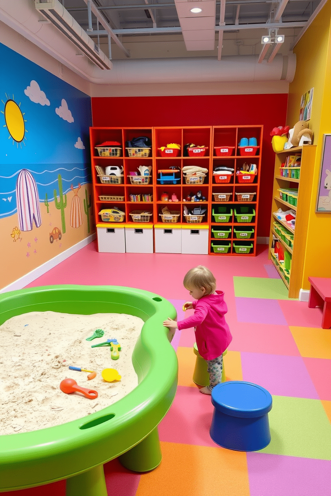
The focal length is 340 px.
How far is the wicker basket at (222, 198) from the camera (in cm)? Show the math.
Edge pixels: (212, 194), (231, 194)
Actual span ~ 34.7 cm
Span in the image = 231 - 212 = 19 px
Distance from the camera = focal length * actual span / span in the image = 340 * 34.7 / 19 = 620.9 cm
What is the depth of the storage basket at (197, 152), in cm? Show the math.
Edge pixels: (187, 150), (207, 149)
Actual span ~ 36.2 cm
Span in the image = sqrt((207 - 187)**2 + (150 - 149)**2) = 20 px
Distance from the camera = focal length * actual span / span in the image = 340 * 36.2 / 20 = 615.4 cm
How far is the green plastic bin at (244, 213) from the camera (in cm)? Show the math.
Edge pixels: (234, 214), (255, 214)
Actual span ~ 37.9 cm
Span in the image = 255 - 234 = 21 px
Distance from the camera = focal length * actual span / span in the image = 340 * 37.9 / 21 = 613.6 cm
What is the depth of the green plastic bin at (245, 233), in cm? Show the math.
Edge pixels: (233, 231), (254, 231)
Actual span ~ 37.1 cm
Span in the image = 254 - 233 = 21 px
Distance from the camera = focal length * actual span / span in the image = 340 * 37.1 / 21 = 600.7 cm
